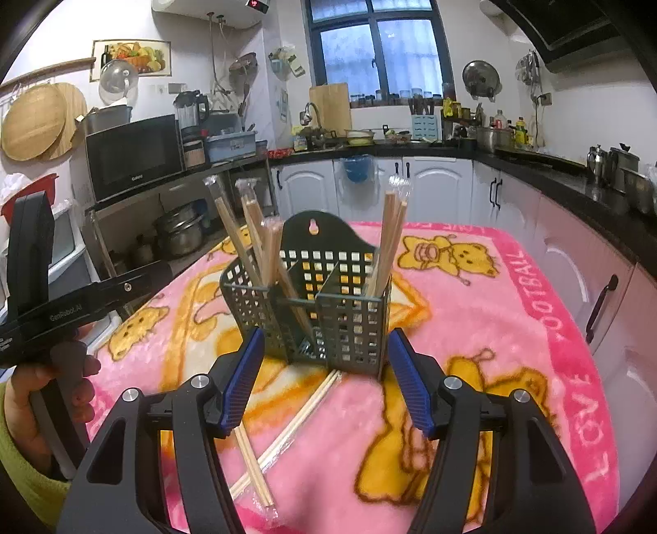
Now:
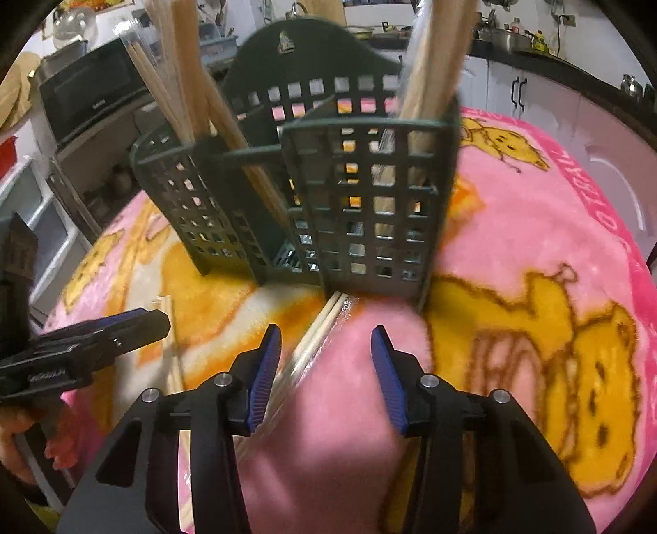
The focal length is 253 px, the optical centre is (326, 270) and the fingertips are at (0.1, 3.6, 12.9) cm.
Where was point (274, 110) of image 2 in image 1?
[304, 263]
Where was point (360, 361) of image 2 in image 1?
[345, 404]
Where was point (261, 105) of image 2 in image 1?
[296, 259]
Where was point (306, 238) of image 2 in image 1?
[320, 341]
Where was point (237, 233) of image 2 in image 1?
[282, 335]
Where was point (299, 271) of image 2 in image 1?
[314, 358]
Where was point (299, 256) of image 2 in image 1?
[313, 349]
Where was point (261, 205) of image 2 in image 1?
[296, 321]
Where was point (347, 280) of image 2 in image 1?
[340, 363]
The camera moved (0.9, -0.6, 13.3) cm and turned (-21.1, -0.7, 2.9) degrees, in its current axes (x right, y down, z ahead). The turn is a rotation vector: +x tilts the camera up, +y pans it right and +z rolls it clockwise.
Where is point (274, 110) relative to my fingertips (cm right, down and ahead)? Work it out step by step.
Match in image 1: (304, 263)
Lens distortion: too large to triangulate
Depth: about 14.5 cm
Right of the camera: about -3.5 cm
Down from the camera: about -10.9 cm
Offset = (right, down, depth) - fingertips = (-3.5, -10.9, 14.5) - (0.1, 3.6, 12.9) = (-3.6, -14.5, 1.6) cm
If I closed now, would that point be between the fingertips? no
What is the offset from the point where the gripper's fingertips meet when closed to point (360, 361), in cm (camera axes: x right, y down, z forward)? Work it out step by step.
Match in image 1: (345, 404)
Lens distortion: too large to triangulate
Depth: about 12.8 cm
Right of the camera: about 1.8 cm
Down from the camera: about 4.9 cm
Offset = (right, down, depth) - fingertips = (1.8, 4.9, 12.8) - (0.1, 3.6, 12.9) = (1.7, 1.3, -0.1) cm
If I closed now, would that point be between the fingertips? maybe
